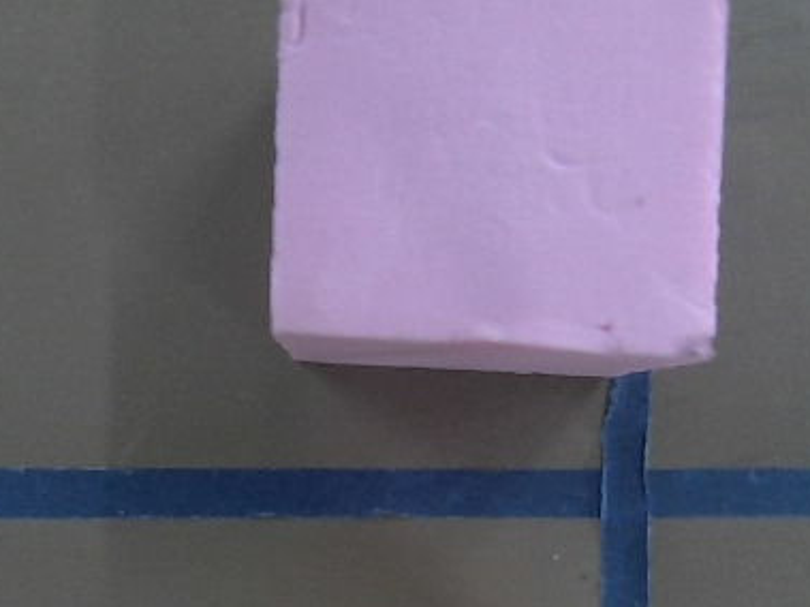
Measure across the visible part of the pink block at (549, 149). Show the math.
Real span ≈ 6.1 cm
Endpoints: (277, 139), (721, 156)
Span in the image = √((721 - 277)² + (156 - 139)²) = 444 px
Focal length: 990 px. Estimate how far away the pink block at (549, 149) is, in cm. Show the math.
Depth = focal length · real span / span in the image = 990 · 6.1 / 444 = 13.6 cm
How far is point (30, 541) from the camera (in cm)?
19.1
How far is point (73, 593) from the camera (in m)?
0.19
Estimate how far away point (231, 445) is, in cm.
19.3
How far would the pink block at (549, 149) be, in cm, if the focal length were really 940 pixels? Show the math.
Depth = focal length · real span / span in the image = 940 · 6.1 / 444 = 12.9 cm
